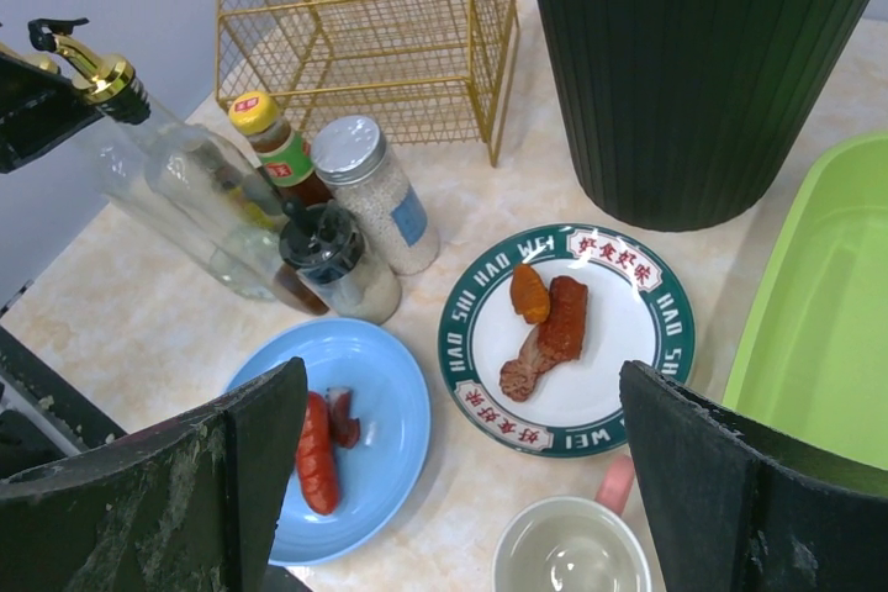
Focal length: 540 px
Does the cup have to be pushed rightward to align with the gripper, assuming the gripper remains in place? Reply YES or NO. NO
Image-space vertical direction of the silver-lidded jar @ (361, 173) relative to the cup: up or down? up
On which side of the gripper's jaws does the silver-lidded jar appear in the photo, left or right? left
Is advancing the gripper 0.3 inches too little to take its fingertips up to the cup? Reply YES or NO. YES
